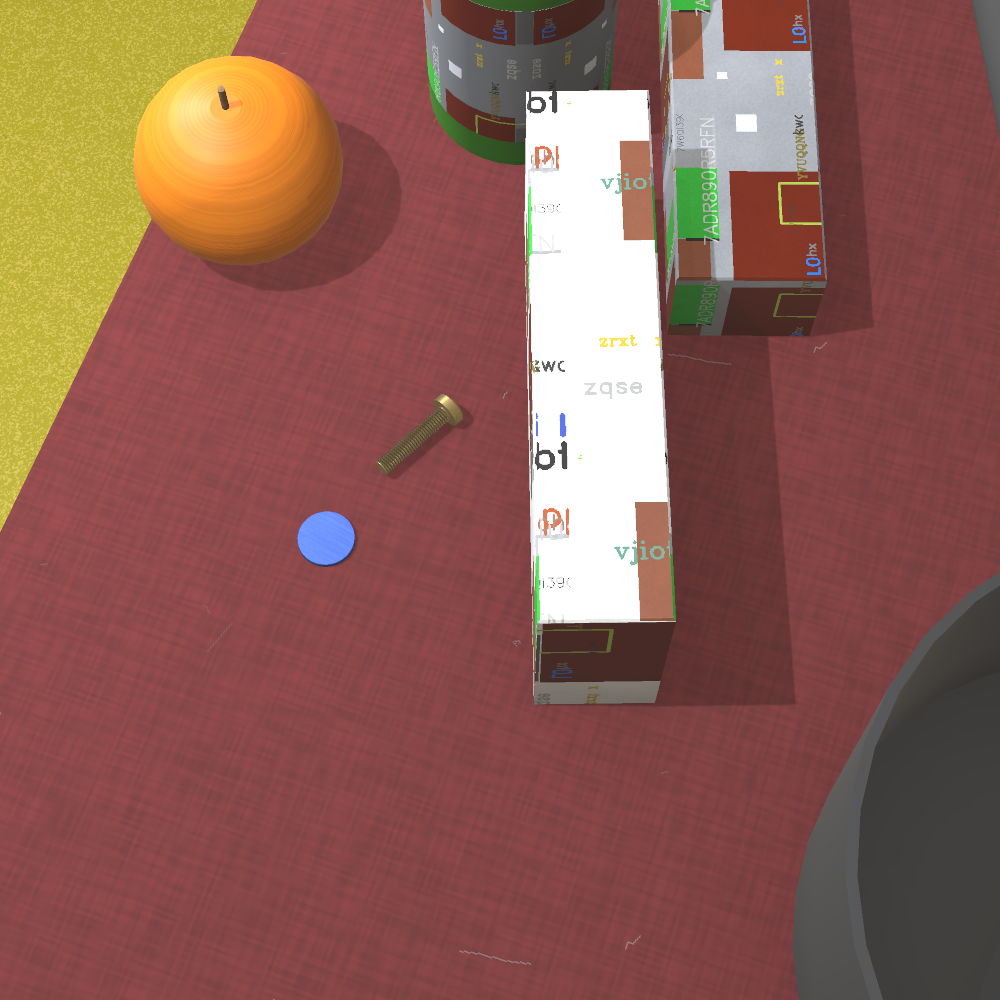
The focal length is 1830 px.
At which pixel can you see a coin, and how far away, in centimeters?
(326, 539), 61.8 centimeters

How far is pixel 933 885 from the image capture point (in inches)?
22.49

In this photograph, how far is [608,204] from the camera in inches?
22.52

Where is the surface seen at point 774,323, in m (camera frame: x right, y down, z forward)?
(0.096, -0.062, 0.639)

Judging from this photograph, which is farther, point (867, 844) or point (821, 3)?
point (821, 3)

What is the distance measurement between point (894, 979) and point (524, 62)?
32.0cm

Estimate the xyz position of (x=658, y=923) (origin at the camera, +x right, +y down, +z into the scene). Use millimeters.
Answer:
(49, 132, 571)

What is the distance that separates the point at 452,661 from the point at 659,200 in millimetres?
191

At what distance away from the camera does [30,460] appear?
1.572m

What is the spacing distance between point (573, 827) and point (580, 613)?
9.5 cm

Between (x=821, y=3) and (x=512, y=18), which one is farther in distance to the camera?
(x=821, y=3)

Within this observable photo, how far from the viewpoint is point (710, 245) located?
0.616 m

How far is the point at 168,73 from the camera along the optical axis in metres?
1.723

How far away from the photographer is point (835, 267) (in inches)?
25.96

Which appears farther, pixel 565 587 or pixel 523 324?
pixel 523 324

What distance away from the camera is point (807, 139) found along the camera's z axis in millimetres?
632

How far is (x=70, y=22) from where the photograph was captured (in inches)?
68.72

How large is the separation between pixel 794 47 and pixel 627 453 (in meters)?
0.192

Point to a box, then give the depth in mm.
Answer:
(595, 401), 546 mm
